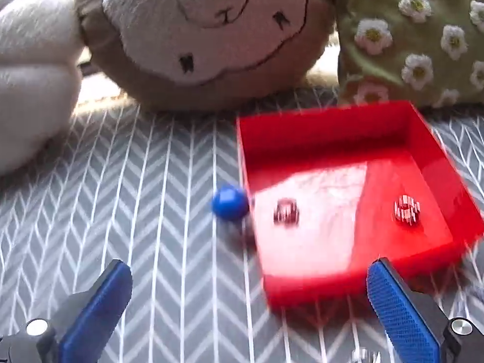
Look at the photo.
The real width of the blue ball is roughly 32 millimetres.
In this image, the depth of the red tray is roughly 334 millimetres.
